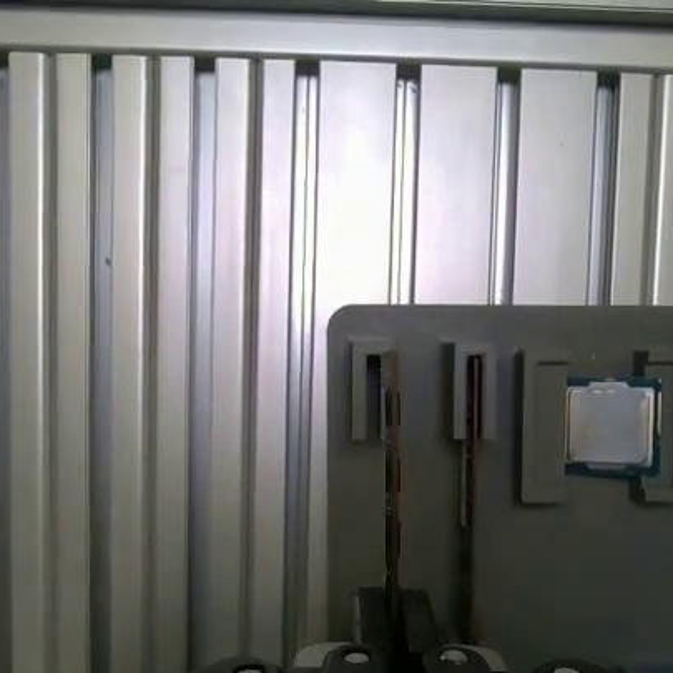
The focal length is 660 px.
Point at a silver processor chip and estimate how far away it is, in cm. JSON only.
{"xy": [610, 436], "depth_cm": 24.6}
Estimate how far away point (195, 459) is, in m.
0.260
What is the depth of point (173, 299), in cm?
25.5
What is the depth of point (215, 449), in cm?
25.9
